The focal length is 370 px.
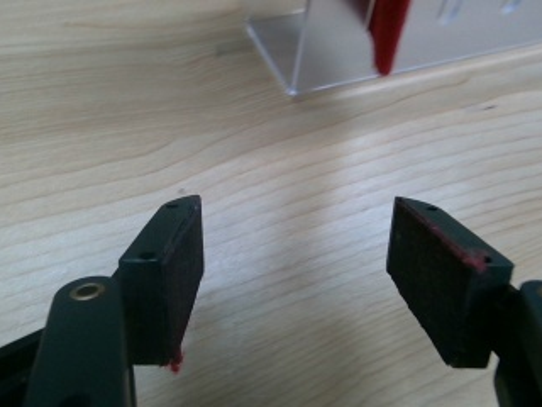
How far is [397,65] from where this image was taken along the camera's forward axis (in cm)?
18.4

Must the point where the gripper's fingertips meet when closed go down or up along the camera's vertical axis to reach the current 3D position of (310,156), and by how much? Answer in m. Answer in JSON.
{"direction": "up", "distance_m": 0.026}

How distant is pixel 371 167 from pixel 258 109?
57 millimetres

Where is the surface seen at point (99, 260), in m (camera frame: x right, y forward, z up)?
(-0.058, 0.122, -0.019)

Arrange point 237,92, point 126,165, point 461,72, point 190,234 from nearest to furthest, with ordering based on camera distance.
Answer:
point 190,234 → point 126,165 → point 237,92 → point 461,72

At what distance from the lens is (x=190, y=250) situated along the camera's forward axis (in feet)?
0.281

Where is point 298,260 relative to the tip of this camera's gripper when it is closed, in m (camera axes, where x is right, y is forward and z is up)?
(0.003, 0.017, -0.014)

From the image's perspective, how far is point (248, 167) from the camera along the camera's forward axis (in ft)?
0.487

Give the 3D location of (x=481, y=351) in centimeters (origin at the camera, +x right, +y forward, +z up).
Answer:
(4.2, 7.3, -3.0)

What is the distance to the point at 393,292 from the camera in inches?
4.95

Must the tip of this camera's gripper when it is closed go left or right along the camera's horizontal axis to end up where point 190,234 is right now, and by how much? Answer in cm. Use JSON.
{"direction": "left", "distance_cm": 2.6}

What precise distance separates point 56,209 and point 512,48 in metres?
0.247

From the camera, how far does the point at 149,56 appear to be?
0.179 m

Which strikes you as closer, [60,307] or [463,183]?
[60,307]

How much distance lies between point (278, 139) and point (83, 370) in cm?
12.4

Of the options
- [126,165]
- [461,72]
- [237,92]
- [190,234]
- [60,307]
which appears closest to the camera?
[60,307]

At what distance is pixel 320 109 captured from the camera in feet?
0.560

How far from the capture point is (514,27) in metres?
0.195

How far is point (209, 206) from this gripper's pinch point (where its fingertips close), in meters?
0.039

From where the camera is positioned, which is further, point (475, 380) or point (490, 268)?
point (475, 380)

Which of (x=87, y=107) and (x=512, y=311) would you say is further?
(x=87, y=107)

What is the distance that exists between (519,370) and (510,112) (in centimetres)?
16.0

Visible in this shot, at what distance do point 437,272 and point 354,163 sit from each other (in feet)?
0.268

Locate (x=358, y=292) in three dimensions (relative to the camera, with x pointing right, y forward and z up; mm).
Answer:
(30, 125, -30)

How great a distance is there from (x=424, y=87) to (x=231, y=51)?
0.100 meters

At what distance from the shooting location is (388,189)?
149 mm

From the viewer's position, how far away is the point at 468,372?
0.369 feet
